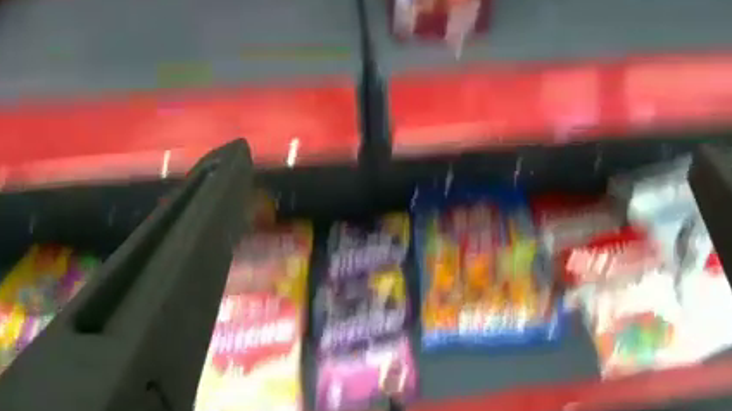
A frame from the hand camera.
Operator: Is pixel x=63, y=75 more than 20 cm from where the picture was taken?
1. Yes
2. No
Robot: 1
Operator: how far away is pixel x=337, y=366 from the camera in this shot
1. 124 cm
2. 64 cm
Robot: 2
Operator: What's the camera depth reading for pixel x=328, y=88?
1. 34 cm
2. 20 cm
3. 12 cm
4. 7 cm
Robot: 1
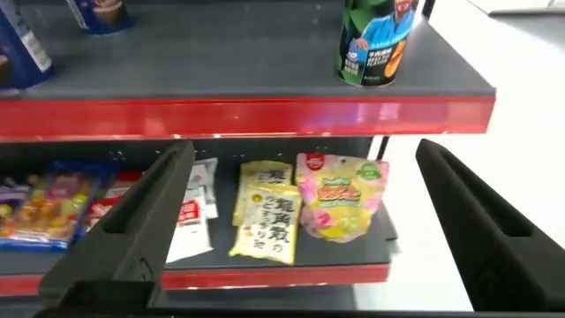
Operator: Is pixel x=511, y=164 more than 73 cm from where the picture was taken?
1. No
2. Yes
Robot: 2
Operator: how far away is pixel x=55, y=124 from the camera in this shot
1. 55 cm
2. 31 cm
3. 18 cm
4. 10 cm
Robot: 2
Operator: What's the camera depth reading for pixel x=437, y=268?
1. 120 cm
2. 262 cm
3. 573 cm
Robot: 1
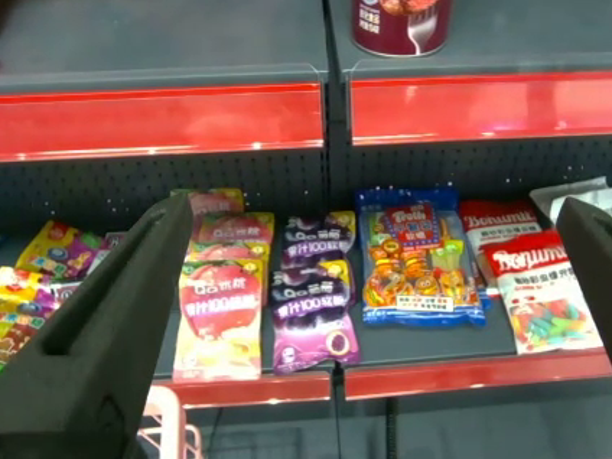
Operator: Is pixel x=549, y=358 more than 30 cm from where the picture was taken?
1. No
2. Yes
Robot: 2
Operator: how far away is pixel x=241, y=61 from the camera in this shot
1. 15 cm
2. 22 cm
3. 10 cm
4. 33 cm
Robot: 4
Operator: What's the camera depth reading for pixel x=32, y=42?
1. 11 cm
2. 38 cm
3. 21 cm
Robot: 2
